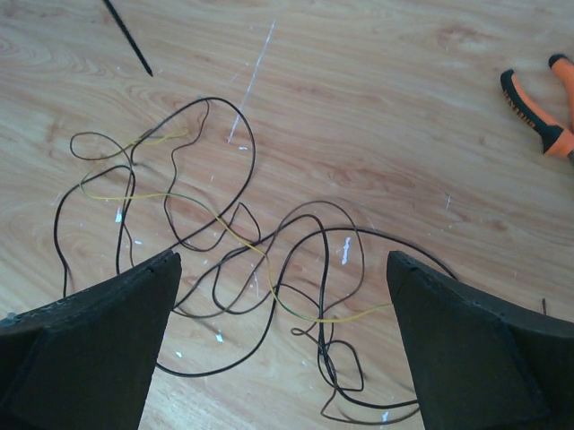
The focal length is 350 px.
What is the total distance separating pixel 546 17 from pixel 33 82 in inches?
24.69

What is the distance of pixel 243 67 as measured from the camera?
41.0 cm

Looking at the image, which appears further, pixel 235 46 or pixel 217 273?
pixel 235 46

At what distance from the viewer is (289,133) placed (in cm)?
37.3

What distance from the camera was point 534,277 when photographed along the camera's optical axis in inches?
11.28

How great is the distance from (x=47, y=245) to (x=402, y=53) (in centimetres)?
45.3

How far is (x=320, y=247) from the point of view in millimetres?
331

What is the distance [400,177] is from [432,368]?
252 millimetres

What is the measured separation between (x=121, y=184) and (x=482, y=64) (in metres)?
0.41

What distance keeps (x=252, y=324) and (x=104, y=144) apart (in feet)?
0.93

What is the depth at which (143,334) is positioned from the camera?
0.11 meters

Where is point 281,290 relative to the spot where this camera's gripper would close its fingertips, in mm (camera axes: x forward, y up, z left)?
(179, -54, -3)

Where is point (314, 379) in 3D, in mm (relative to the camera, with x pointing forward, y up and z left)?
(300, -144, -26)

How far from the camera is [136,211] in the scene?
386 mm

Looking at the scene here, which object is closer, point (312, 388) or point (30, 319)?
point (30, 319)

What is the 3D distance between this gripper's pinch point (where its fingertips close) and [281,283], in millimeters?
187

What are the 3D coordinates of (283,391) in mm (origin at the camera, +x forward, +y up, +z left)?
(303, -157, 1)

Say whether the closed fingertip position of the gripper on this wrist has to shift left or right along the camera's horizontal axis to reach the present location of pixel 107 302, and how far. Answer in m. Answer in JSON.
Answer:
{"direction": "left", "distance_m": 0.040}

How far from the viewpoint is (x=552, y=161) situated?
1.012 feet

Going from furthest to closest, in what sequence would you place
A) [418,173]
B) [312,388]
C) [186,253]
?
[186,253], [418,173], [312,388]

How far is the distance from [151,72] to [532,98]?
16.74 inches

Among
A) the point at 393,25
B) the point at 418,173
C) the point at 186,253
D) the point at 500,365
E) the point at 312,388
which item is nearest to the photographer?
the point at 500,365

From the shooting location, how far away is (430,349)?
106 millimetres

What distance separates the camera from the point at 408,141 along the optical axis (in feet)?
1.12

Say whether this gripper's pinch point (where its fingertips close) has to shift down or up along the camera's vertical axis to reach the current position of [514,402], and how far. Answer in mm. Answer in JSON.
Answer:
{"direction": "down", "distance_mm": 18}

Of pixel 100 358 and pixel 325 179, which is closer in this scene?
pixel 100 358

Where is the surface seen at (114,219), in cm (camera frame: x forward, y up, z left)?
(38.9, -0.7, 19.1)
